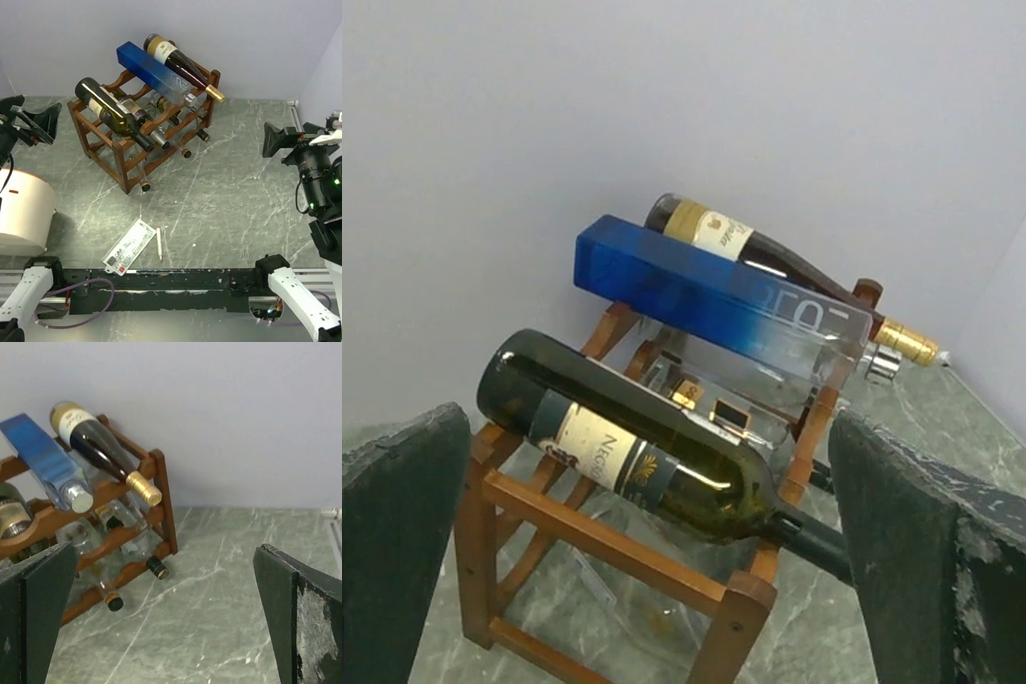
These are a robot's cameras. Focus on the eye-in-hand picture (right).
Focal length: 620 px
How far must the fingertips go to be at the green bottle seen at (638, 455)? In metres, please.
around 0.25 metres
